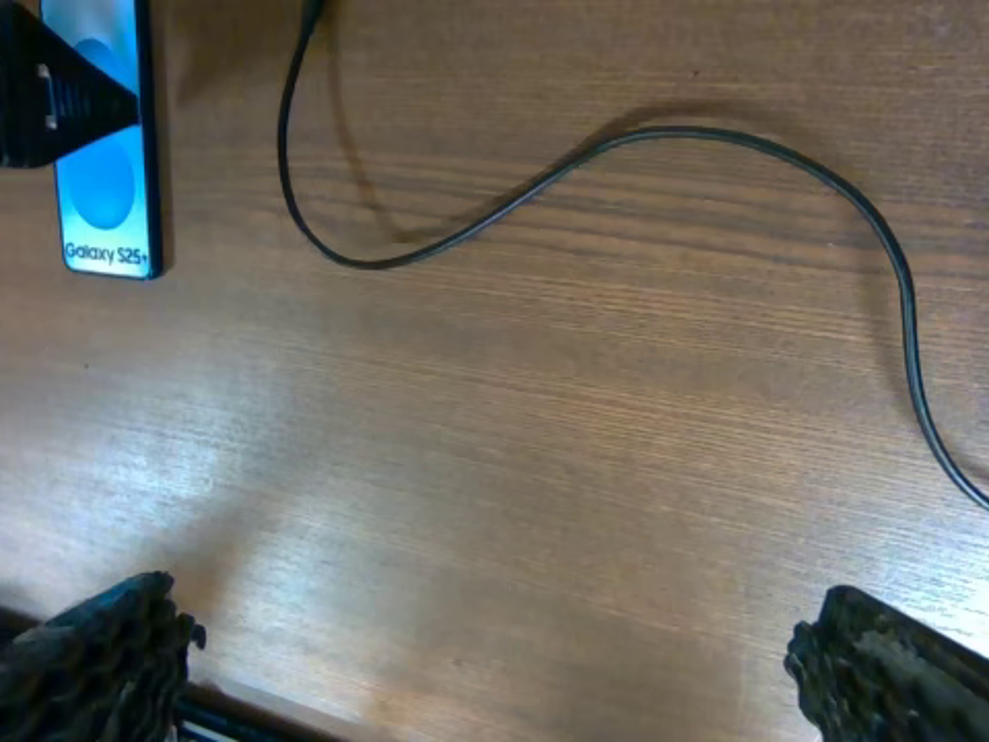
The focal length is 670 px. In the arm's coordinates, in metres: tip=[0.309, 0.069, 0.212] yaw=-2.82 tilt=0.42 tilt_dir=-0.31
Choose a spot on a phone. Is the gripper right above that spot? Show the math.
Phone: at (110, 225)
Spot straight below the gripper: (671, 362)
Offset right in the image ≈ -0.324 m
Offset up in the image ≈ 0.060 m
Image right, in the arm's axes = (cos(yaw), sin(yaw)) = (cos(-2.82), sin(-2.82)) = (-0.949, -0.316)
Image up, in the arm's axes = (-sin(yaw), cos(yaw)) = (0.316, -0.949)
Move = offset right · image right + offset up · image up = -0.324 · (-0.949, -0.316) + 0.060 · (0.316, -0.949) = (0.326, 0.045) m
Goal = tip + move = (0.309, 0.069) + (0.326, 0.045) = (0.635, 0.114) m
Length of the move = √(0.326² + 0.045²) = 0.329 m
Lined up (within 0.02 m)? 0.329 ≥ 0.02, so no
